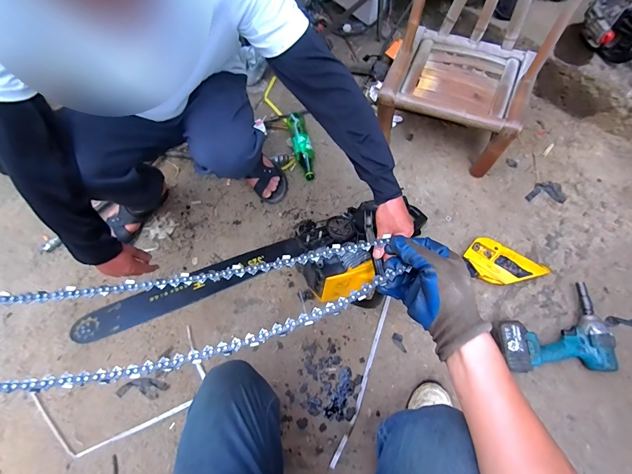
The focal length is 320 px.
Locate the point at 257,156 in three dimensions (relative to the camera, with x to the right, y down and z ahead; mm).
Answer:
(-130, -178, 699)

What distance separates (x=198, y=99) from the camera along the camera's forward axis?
681 millimetres

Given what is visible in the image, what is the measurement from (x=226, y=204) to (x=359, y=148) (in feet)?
1.89

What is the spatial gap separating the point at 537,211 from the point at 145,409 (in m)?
1.18

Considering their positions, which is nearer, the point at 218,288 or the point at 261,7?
the point at 261,7

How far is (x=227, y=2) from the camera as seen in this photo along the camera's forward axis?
47.4 cm

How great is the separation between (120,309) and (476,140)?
1.04 m

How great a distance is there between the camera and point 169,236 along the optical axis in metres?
0.99

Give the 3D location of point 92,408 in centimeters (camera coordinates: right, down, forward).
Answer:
(-57.7, 44.2, 81.7)

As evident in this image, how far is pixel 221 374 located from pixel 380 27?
4.010ft

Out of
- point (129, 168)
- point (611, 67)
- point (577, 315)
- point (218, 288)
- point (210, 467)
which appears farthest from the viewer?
point (611, 67)

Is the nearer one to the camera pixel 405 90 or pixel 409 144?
pixel 405 90

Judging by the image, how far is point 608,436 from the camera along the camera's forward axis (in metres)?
0.69

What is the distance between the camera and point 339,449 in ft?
2.41

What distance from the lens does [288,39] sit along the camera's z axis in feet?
1.69

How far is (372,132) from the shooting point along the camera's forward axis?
57.7 centimetres

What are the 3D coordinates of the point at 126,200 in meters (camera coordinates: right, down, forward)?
(-0.472, -0.091, 0.789)

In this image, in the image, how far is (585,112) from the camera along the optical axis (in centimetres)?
94.8

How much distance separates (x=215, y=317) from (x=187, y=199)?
0.41 m

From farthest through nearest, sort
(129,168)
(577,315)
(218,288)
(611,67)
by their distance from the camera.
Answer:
(611,67)
(577,315)
(129,168)
(218,288)

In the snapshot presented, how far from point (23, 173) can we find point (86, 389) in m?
0.60

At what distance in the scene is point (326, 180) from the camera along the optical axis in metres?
1.02
